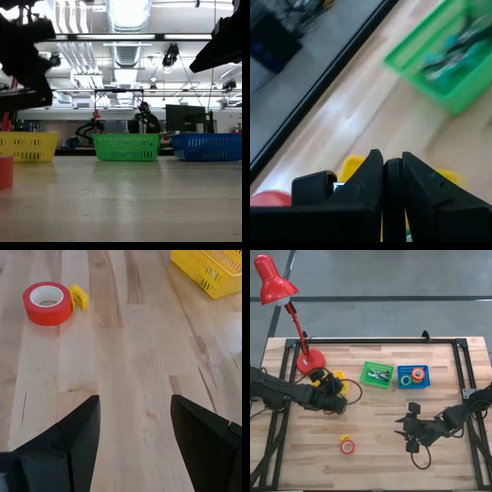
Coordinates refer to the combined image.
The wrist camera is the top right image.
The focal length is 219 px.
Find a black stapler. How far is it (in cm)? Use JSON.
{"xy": [313, 187], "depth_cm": 12.0}
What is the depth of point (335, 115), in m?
0.389
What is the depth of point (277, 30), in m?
2.048
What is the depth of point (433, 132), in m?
0.284
